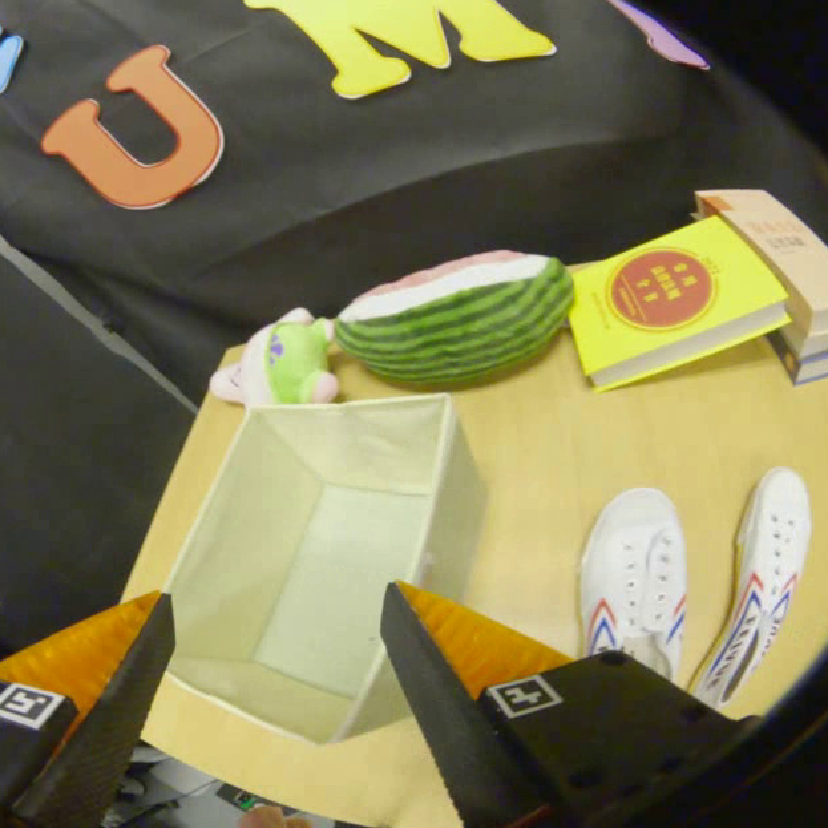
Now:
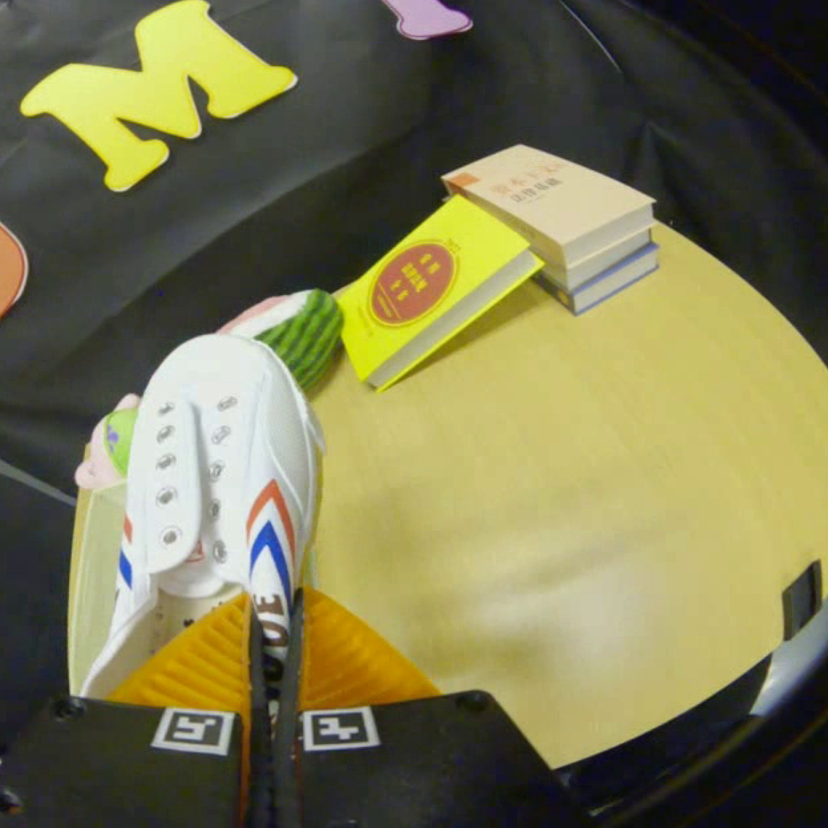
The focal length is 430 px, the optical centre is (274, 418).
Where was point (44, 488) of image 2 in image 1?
[163, 382]
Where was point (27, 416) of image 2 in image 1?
[172, 305]
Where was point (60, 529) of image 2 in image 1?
[169, 429]
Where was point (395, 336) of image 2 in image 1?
[636, 339]
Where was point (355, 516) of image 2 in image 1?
[532, 520]
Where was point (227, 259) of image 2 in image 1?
[460, 196]
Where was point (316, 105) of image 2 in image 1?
[572, 80]
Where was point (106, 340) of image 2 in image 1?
[296, 247]
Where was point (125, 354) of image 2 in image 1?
[305, 264]
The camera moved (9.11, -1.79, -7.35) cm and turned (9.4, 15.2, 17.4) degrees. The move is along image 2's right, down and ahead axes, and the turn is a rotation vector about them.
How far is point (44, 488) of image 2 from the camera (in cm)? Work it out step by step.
In image 1: (163, 382)
Lens distortion: too large to triangulate
Estimated depth ≈ 103.7 cm
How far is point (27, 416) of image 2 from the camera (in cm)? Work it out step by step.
In image 1: (172, 305)
Lens distortion: too large to triangulate
Estimated depth ≈ 85.3 cm
